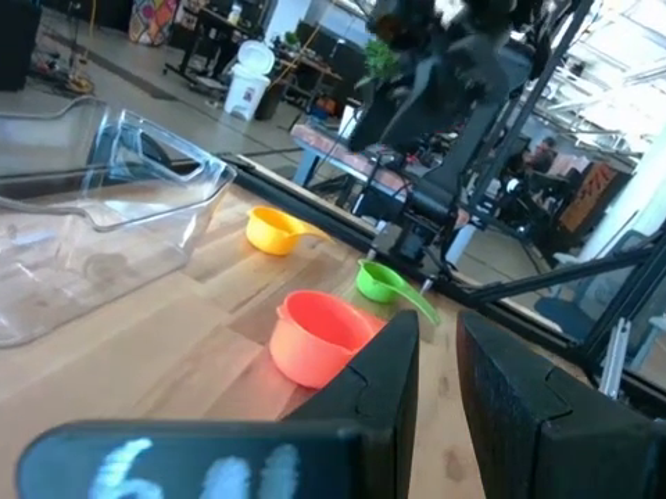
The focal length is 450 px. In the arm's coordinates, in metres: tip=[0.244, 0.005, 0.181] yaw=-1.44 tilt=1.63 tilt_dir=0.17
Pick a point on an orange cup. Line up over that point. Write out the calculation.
Orange cup: pixel (317, 341)
Going straight down, the gripper lands: below the picture
Offset right in the picture ~ -0.015 m
Offset up in the picture ~ 0.231 m
Picture right, in the arm's axes = (cos(yaw), sin(yaw)) = (cos(-1.44), sin(-1.44)) = (0.130, -0.991)
Picture up, in the arm's axes = (-sin(yaw), cos(yaw)) = (0.991, 0.130)
Move = offset right * picture right + offset up * picture up = -0.015 * (0.130, -0.991) + 0.231 * (0.991, 0.130) = (0.227, 0.045) m
Goal = tip + move = (0.244, 0.005) + (0.227, 0.045) = (0.471, 0.050) m
Length of the move = sqrt(0.227**2 + 0.045**2) = 0.231 m
Lined up to begin with (within 0.02 m)? 0.231 >= 0.02, so no
